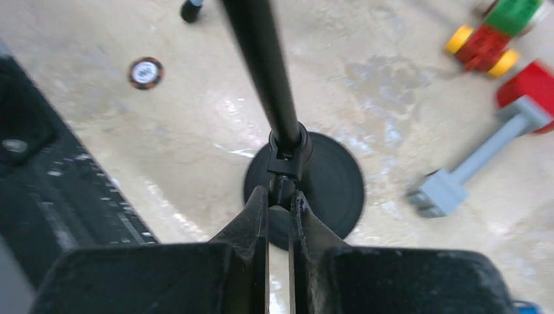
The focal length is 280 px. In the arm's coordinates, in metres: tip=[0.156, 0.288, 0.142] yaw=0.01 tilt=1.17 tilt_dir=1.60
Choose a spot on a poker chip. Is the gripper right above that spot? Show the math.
Poker chip: pixel (145, 74)
Spot straight below the gripper: (278, 211)
Error right in the image: about -0.155 m
Error up in the image: about 0.173 m
Image right, in the arm's axes = (cos(yaw), sin(yaw)) = (cos(0.01), sin(0.01)) = (1.000, 0.010)
Image up, in the arm's axes = (-sin(yaw), cos(yaw)) = (-0.010, 1.000)
Move = error right * image right + error up * image up = -0.155 * (1.000, 0.010) + 0.173 * (-0.010, 1.000) = (-0.157, 0.171) m
Target = tip + move = (0.156, 0.288) + (-0.157, 0.171) = (-0.001, 0.459) m
Length of the move = sqrt((-0.157)^2 + 0.171^2) = 0.232 m
Lined up (within 0.02 m)? 0.232 >= 0.02, so no
